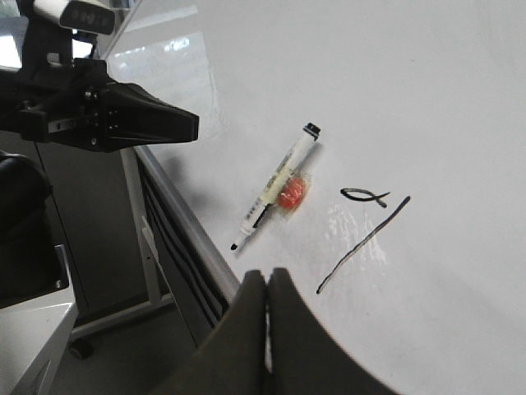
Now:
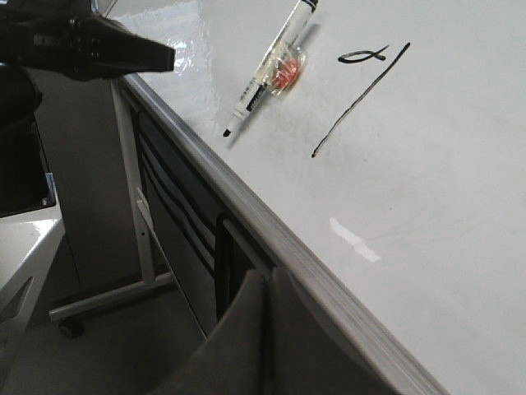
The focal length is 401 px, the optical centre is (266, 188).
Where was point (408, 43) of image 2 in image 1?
[408, 196]
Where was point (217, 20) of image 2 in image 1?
[222, 103]
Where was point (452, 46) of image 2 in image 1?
[449, 214]
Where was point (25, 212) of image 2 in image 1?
[40, 296]
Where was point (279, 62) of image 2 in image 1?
[284, 185]
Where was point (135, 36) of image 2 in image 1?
moved
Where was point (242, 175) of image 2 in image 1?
hidden
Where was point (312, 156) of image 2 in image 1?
[317, 293]
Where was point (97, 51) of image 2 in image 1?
moved
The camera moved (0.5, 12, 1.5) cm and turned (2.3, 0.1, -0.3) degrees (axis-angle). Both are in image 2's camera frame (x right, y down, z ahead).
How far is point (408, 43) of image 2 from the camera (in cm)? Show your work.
Same point in image 1: (408, 196)
Lens distortion: small
Without the rotation = (408, 196) rotated by (-2.3, -0.1, 0.3) degrees = (407, 213)
Disparity in y = 213 - 43 = 170 px
Pixels from centre = 213 - 188 = 25 px
Depth = (focal length · move down - pixels from centre · move ahead) / disparity = (401 · 12 - 25 · 1.5) / 170 = (4812 - 37.5) / 170 = 4774.5 / 170 = 28.1 cm
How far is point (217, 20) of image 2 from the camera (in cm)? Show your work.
Same point in image 1: (222, 103)
Lens distortion: small
Without the rotation = (222, 103) rotated by (-2.3, -0.1, 0.3) degrees = (222, 119)
Disparity in y = 119 - 20 = 99 px
Pixels from centre = 119 - 188 = -69 px
Depth = (focal length · move down - pixels from centre · move ahead) / disparity = (401 · 12 - (-69) · 1.5) / 99 = (4812 - (-103.5)) / 99 = 4915.5 / 99 = 49.7 cm
